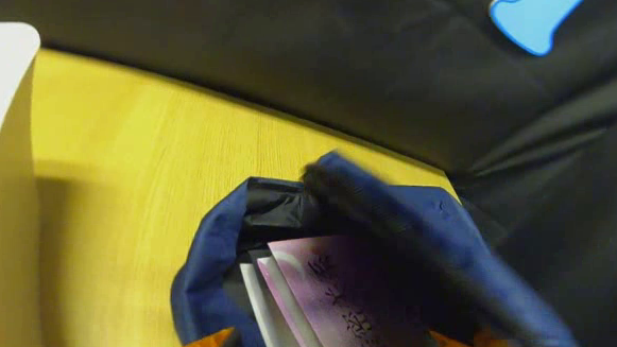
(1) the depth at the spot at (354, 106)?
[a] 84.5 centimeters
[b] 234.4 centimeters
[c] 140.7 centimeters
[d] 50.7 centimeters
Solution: d
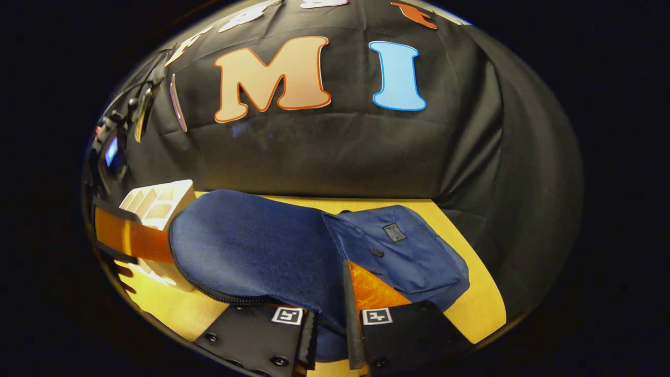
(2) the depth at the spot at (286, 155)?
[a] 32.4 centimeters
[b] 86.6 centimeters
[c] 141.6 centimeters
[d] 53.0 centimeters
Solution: d
